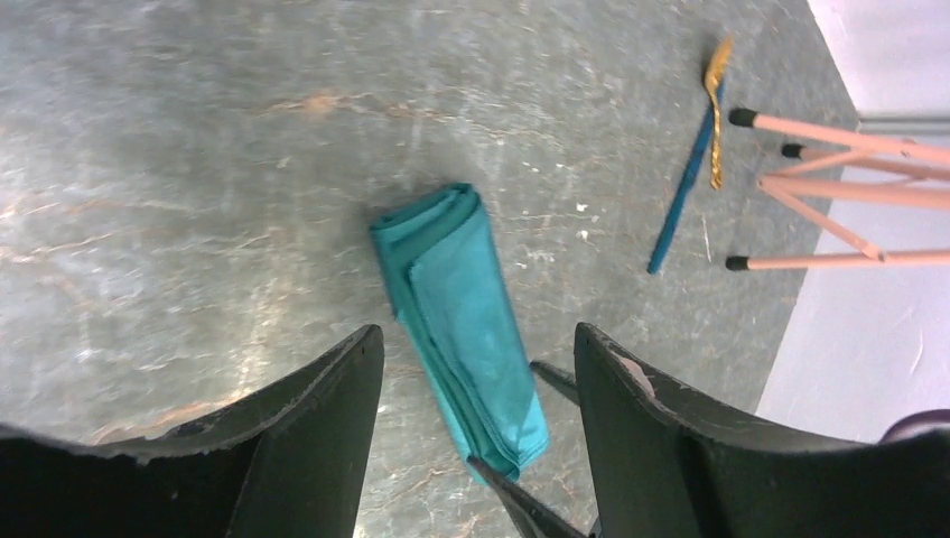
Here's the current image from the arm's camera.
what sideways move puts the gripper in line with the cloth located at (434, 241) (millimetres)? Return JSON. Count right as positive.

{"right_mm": -27}

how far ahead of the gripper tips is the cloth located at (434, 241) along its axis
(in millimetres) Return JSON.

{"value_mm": 120}

